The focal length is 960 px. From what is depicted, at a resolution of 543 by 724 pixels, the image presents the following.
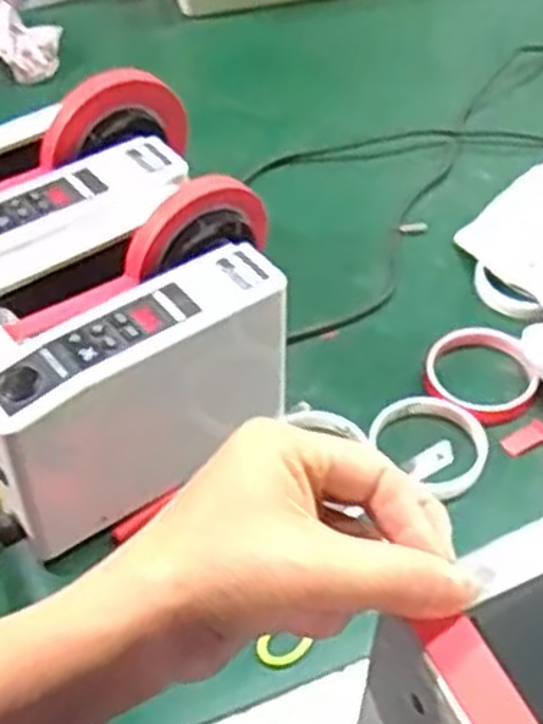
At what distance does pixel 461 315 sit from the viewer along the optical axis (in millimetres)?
810

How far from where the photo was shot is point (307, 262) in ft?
2.725

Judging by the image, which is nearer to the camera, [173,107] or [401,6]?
[173,107]

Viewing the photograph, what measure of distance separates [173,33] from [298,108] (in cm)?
25.6

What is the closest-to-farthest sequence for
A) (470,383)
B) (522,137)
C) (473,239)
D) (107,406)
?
(107,406), (470,383), (473,239), (522,137)

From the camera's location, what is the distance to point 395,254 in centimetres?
85.3

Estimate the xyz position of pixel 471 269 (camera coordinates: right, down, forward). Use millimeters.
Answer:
(173, -78, 847)

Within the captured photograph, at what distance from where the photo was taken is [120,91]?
73.7cm

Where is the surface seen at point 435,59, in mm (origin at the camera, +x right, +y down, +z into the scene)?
(175, -322, 1068)

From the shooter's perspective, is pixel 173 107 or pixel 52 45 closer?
pixel 173 107

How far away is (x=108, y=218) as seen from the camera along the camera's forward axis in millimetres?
675

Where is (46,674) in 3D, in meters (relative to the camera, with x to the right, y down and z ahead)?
(-0.060, 0.084, 0.252)

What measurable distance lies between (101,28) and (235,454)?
0.982m

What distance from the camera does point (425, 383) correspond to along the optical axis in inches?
29.40

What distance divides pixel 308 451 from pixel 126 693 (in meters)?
0.087

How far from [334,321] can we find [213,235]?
172 mm

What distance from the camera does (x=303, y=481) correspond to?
27.9cm

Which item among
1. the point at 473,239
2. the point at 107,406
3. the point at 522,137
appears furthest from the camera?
the point at 522,137

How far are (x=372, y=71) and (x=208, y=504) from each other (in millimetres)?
867

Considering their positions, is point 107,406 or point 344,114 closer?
point 107,406

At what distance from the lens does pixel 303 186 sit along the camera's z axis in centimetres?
90.3

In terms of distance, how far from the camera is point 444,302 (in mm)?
819
